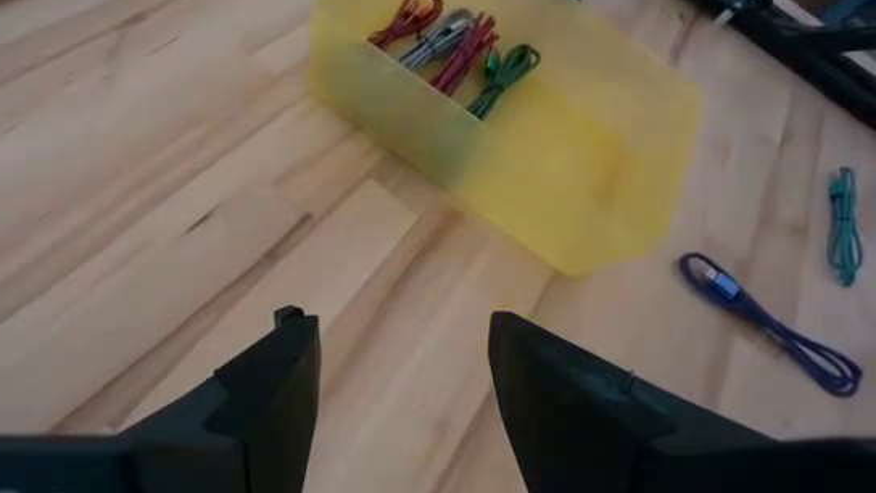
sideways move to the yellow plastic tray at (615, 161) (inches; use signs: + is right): 8
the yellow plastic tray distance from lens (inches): 17
